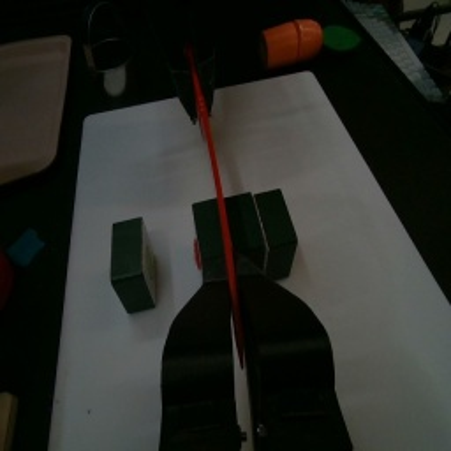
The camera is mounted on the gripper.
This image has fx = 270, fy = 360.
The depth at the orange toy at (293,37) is 13.4 inches.
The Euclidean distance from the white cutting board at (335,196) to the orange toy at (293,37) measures 7.2 inches.
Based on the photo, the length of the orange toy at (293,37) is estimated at 3.1 inches.
